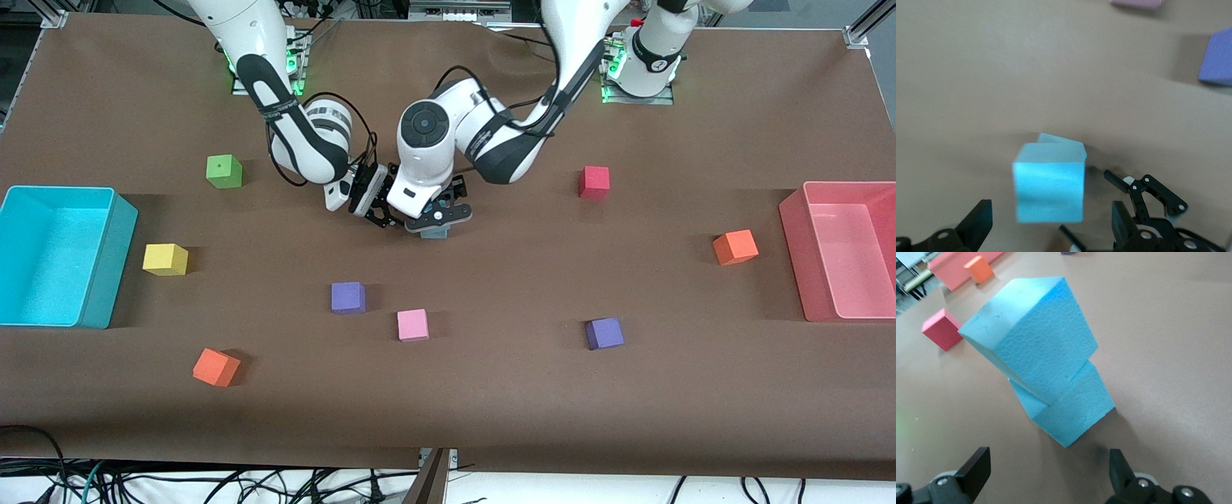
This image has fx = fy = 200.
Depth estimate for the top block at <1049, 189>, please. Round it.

About 0.17m from the camera.

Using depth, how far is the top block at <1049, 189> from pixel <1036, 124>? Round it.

Roughly 0.13m.

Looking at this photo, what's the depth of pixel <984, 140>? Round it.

I'd say 0.29m.

